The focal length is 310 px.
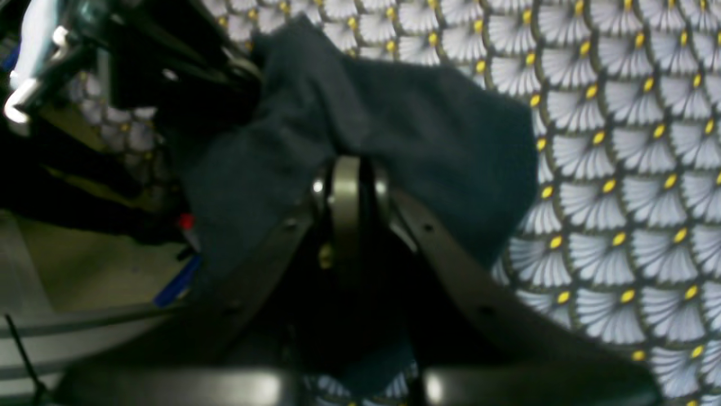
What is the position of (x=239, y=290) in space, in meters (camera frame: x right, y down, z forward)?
(-0.025, 0.018, 0.063)

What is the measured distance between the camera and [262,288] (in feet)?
0.207

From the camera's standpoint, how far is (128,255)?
1150 millimetres

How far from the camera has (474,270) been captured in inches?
2.65

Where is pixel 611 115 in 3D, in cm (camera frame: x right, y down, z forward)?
(13.5, -4.7, 16.6)

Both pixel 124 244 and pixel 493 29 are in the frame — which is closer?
pixel 493 29

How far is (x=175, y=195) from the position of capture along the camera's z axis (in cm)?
22.8

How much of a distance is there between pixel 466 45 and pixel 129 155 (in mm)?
267

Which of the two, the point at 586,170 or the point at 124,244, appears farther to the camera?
the point at 124,244

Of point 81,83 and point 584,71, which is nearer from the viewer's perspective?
point 584,71

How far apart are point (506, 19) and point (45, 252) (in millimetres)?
1789

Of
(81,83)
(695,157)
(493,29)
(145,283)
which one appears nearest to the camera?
(695,157)

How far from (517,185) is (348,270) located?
0.360 feet

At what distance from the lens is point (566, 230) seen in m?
0.160

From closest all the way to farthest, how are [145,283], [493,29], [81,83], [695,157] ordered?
[695,157] < [493,29] < [81,83] < [145,283]

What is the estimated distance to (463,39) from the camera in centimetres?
19.6

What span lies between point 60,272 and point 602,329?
5.658 feet

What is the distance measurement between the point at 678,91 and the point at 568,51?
5.8 cm

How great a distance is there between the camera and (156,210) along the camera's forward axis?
23.1 cm

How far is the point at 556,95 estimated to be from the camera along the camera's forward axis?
0.574 feet

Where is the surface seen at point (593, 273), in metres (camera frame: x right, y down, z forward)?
(0.116, 0.035, 0.153)

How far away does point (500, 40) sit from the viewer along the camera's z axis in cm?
18.9
